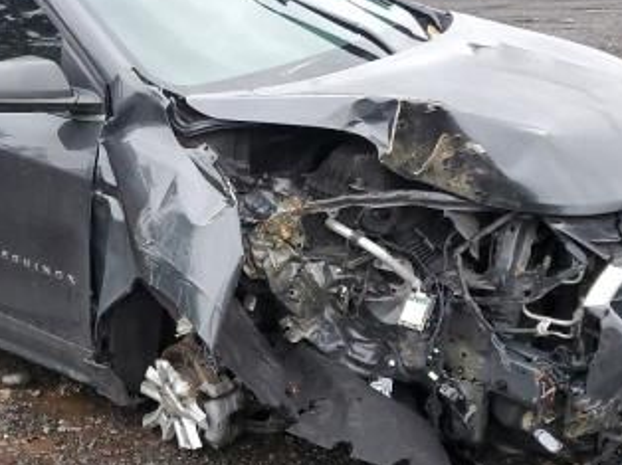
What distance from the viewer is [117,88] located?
2.93m

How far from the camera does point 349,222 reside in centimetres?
273

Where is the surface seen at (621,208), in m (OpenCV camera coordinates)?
(0.79, -0.06, 2.57)

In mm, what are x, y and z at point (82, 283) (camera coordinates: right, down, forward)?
(-737, 167, 3045)

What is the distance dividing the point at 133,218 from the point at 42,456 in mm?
998

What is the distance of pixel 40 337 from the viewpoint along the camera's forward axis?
127 inches

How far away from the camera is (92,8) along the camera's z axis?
10.2 ft

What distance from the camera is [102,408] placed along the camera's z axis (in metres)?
3.55

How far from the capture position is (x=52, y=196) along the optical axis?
304 cm

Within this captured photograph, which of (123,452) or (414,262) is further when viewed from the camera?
(123,452)

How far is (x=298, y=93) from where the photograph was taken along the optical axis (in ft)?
9.30

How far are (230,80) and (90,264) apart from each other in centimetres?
75

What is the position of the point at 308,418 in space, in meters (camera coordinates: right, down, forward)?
(-0.01, 0.55, 2.86)

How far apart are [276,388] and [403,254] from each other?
56cm

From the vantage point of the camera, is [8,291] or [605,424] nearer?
[605,424]

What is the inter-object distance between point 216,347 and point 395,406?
0.53 metres

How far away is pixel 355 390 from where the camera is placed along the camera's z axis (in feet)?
9.10

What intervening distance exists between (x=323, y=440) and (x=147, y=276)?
2.31 ft

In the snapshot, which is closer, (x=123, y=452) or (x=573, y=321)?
(x=573, y=321)

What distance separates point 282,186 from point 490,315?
708mm

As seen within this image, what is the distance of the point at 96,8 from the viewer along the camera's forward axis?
3114 millimetres
